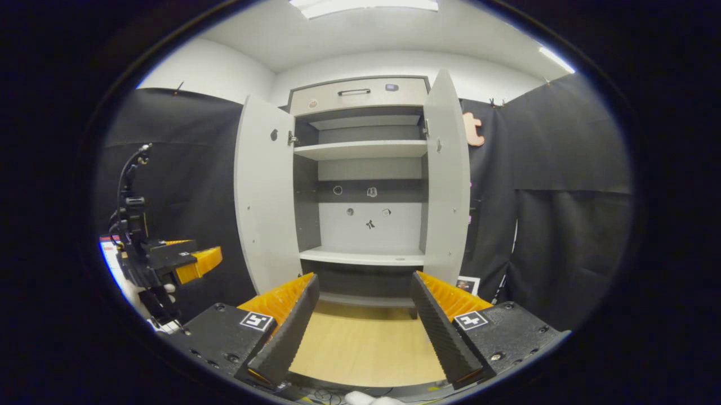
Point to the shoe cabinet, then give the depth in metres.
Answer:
(360, 185), 0.906 metres

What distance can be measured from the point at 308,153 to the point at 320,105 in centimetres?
21.6

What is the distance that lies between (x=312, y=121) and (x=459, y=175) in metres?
0.616

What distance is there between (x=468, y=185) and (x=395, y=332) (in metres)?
0.718

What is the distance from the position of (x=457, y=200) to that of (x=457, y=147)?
0.377 feet

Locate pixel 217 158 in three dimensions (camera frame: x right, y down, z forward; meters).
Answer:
(-0.934, -0.353, 0.852)

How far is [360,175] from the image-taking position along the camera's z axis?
0.886 metres

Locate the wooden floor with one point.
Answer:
(366, 349)

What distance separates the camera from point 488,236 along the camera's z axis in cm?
99.3

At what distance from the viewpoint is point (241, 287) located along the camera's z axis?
91.7 centimetres

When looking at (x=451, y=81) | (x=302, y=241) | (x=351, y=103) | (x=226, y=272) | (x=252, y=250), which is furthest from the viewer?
(x=226, y=272)

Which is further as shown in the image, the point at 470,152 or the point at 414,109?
the point at 470,152

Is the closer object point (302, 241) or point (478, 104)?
point (302, 241)

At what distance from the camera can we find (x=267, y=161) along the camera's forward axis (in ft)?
1.510

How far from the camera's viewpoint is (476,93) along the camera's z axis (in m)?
0.918

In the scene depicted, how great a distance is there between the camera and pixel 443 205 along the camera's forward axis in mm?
408

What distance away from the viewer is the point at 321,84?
0.539 metres

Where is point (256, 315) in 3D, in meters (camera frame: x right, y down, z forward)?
(-0.054, 0.064, 0.065)

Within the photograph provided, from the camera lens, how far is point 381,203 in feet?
2.972
